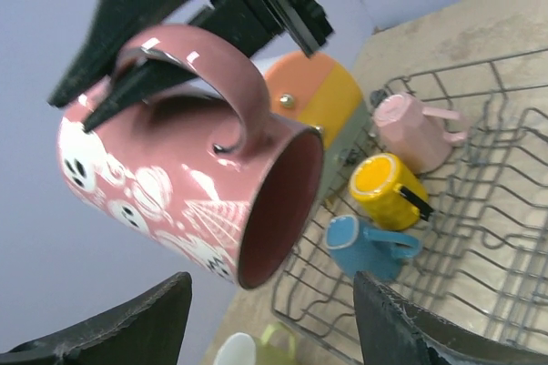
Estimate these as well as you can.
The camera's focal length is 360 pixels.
To pan the camera from the lime-yellow mug located at (238,363) toward the half-hidden blue cup located at (358,246), which way should it not turn, left or right? -> left
To get the lime-yellow mug located at (238,363) sliding away from the half-hidden blue cup located at (358,246), which side of it do I hit, right or left, camera view? -> right
